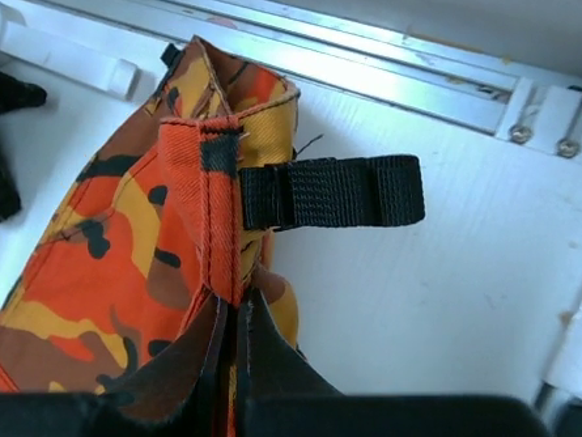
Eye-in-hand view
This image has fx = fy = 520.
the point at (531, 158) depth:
0.339 meters.
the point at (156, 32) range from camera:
0.452 meters.
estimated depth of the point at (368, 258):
0.361 meters.
